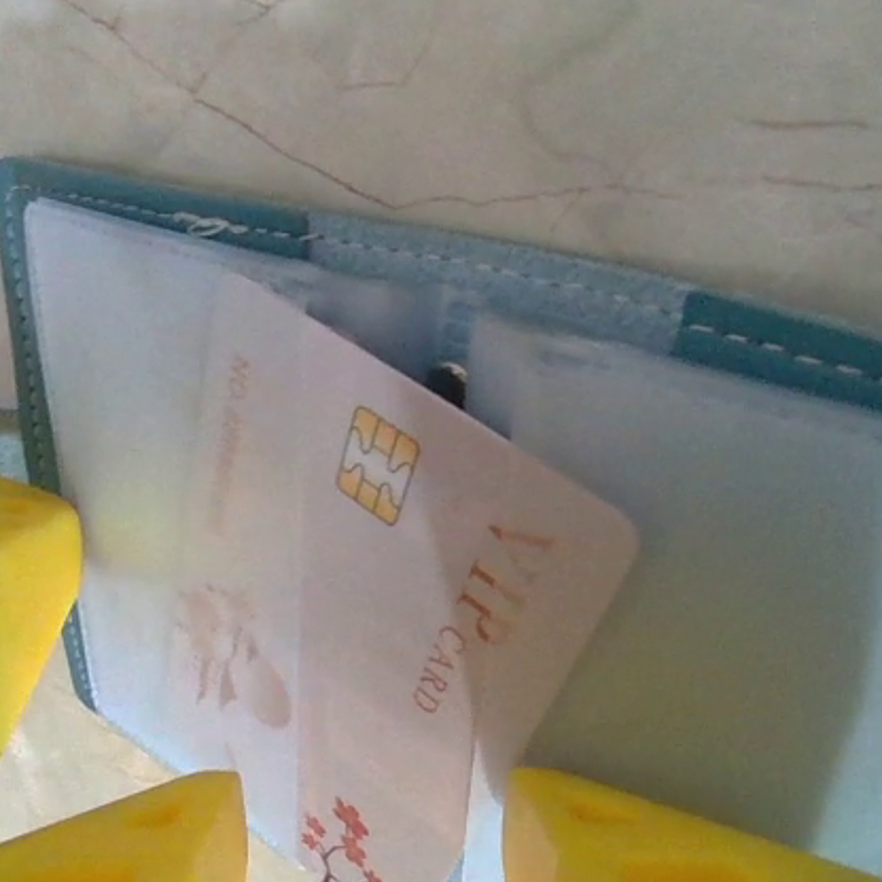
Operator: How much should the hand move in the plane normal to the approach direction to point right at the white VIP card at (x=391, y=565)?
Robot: Shift 2 millimetres right and 22 millimetres up.
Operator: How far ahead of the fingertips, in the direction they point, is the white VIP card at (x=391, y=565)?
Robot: 17 millimetres or so.
